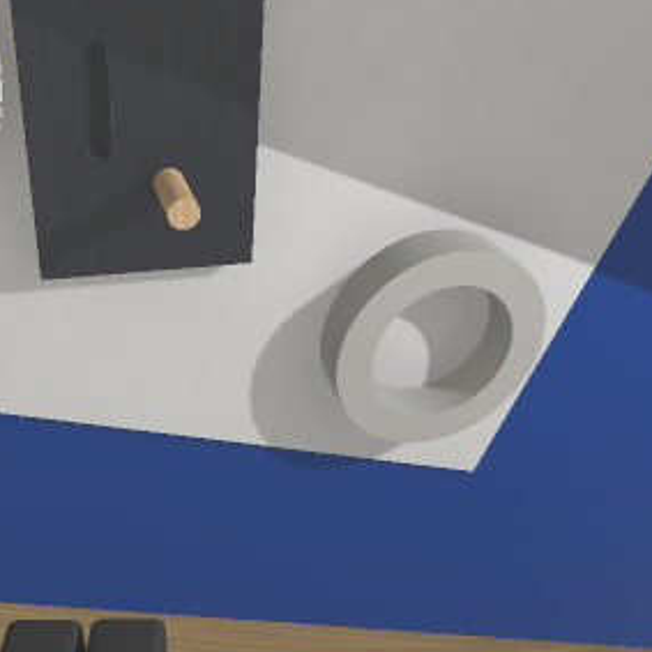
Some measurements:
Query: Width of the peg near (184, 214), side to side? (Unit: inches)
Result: 0.5 in
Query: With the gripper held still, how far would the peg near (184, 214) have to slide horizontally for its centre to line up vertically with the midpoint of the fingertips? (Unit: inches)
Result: 2.4 in
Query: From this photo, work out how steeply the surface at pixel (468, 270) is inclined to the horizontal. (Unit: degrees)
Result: 0 deg
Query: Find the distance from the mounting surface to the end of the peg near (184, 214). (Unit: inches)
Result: 1.2 in
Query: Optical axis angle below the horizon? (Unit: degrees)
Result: 52 deg
